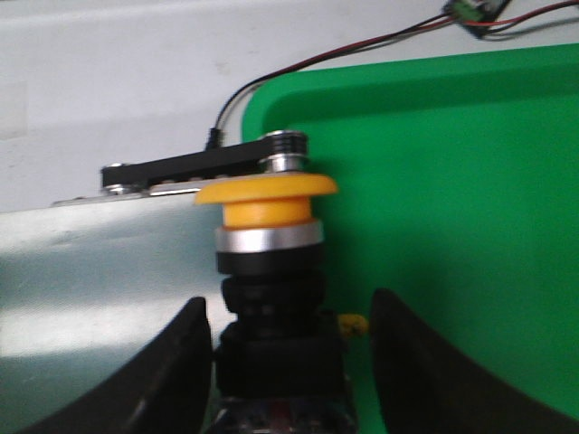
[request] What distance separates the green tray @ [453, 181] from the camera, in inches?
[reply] That's 11.7 in.
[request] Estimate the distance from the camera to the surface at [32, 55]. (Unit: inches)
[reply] Estimated at 12.7 in.
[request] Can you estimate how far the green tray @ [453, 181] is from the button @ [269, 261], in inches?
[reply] ~8.9 in
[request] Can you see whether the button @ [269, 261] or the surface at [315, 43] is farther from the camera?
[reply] The farther one is the surface at [315, 43].
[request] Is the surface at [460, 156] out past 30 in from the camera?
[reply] no
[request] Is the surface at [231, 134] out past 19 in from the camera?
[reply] no
